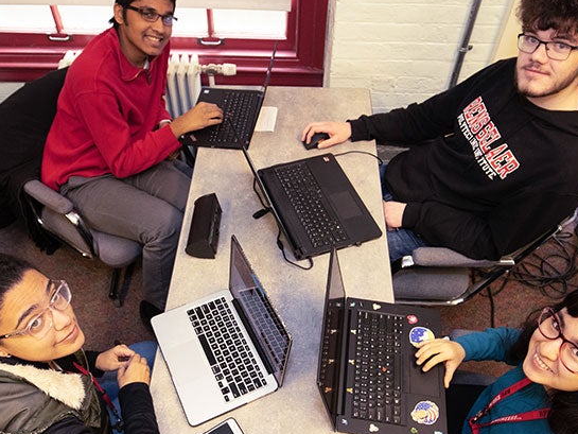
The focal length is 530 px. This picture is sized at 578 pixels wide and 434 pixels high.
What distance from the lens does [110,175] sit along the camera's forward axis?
2.11 metres

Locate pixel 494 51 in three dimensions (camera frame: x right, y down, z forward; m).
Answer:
(0.90, -0.73, 2.27)

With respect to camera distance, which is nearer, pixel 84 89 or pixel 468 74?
pixel 84 89

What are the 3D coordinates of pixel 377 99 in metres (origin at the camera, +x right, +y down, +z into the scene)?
(0.43, -0.57, 2.52)

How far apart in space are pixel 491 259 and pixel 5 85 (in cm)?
254

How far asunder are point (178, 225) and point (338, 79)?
104 centimetres

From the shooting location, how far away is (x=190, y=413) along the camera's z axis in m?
1.30

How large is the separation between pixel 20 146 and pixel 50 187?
18 cm

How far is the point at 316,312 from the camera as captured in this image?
4.87ft

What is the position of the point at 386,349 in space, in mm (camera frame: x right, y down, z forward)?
(262, 354, 1395)

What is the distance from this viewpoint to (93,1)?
239 centimetres

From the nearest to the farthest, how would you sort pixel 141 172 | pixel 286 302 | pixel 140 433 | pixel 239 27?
pixel 140 433 → pixel 286 302 → pixel 141 172 → pixel 239 27

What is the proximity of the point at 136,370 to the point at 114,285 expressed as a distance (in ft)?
3.62

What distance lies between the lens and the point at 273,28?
2652mm

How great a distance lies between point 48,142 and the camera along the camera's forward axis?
2036 mm

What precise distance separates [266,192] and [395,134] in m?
0.61

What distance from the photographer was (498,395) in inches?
52.9

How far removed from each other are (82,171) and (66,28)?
1.03 m

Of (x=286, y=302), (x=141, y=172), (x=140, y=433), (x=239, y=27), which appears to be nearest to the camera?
(x=140, y=433)

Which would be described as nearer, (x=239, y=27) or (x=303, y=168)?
(x=303, y=168)

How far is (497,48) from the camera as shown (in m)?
2.23

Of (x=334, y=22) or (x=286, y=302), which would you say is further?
(x=334, y=22)

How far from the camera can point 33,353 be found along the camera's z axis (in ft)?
4.03
